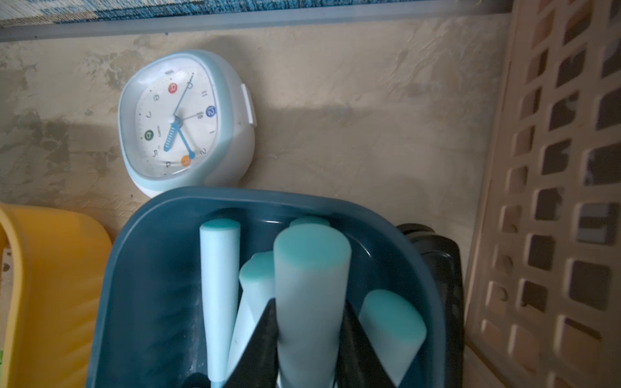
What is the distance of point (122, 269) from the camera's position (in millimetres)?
118

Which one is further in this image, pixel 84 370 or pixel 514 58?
pixel 84 370

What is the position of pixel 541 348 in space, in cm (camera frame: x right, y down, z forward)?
(9.6, 5.9, 8.9)

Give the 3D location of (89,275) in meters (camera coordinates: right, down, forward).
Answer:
(-0.164, 0.059, 0.164)

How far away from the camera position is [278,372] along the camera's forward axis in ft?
0.255

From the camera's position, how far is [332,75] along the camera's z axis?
172 mm

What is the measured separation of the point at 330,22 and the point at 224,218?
0.167 m

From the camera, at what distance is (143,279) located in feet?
0.426

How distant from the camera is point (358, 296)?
0.150 m

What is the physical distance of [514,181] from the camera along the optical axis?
12.1 cm

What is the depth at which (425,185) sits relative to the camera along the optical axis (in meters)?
0.154

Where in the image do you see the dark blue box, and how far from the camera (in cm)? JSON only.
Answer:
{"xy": [161, 269], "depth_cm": 14.0}

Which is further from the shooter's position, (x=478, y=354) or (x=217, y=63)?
(x=217, y=63)

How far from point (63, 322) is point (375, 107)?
262mm

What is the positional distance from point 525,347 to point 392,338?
0.065 m

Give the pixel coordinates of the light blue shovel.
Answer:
(310,285)

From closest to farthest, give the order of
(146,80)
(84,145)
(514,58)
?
1. (514,58)
2. (146,80)
3. (84,145)

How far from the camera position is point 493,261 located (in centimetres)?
12.5

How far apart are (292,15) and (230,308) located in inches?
9.07
